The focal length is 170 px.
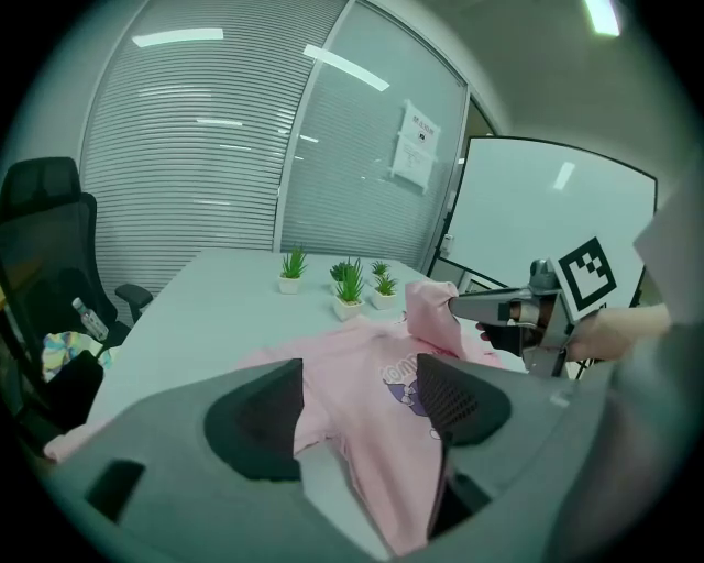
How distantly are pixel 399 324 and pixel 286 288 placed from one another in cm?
28.4

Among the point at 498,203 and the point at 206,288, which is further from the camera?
the point at 498,203

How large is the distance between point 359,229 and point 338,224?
0.129m

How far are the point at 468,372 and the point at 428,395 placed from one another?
3.2 cm

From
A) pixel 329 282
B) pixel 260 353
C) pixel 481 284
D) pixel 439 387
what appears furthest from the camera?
pixel 481 284

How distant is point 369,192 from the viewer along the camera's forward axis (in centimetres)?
83.9

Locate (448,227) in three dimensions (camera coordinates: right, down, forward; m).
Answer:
(0.617, -0.352, 1.020)

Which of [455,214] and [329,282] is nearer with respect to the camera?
[329,282]

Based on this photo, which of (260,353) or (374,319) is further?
(374,319)

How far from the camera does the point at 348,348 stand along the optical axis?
0.875 ft

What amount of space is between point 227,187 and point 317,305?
2.059 ft

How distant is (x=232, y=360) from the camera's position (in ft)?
0.631

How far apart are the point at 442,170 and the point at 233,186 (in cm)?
128.6

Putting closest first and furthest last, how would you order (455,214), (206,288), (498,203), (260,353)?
1. (260,353)
2. (206,288)
3. (498,203)
4. (455,214)

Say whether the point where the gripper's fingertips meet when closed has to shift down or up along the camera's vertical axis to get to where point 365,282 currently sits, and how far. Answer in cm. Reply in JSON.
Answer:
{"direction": "up", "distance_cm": 4.2}

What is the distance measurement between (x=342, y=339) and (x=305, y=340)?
6.5cm

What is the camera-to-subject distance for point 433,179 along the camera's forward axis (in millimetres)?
1005

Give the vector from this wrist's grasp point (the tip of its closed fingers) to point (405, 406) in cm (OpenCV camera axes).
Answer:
(5.7, 12.0, 7.8)

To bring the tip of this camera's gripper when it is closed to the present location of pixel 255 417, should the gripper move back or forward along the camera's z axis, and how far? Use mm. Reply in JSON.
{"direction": "back", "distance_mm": 66}

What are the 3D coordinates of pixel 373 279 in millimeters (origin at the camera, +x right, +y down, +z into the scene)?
(55, 4, 562)

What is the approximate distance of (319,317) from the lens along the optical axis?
1.124ft

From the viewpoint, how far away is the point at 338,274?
430 millimetres

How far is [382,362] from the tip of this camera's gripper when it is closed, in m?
0.170

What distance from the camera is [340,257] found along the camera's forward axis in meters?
0.798

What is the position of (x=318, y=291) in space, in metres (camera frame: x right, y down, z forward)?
(-0.105, 0.036, 0.443)

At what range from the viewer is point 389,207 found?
0.939m

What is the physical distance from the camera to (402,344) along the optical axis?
0.306 m
